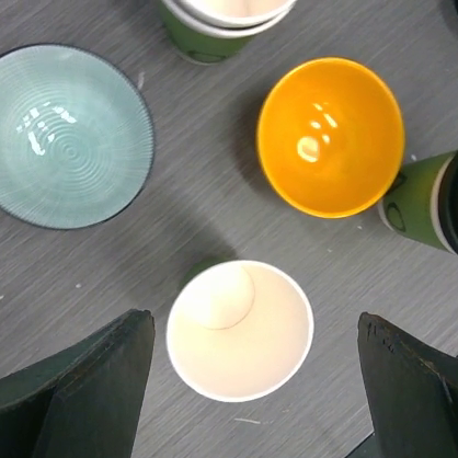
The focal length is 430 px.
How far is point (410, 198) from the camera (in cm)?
31.7
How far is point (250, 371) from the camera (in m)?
0.284
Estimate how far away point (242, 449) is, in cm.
39.2
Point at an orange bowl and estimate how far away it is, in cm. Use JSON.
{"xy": [330, 137], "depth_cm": 34.3}
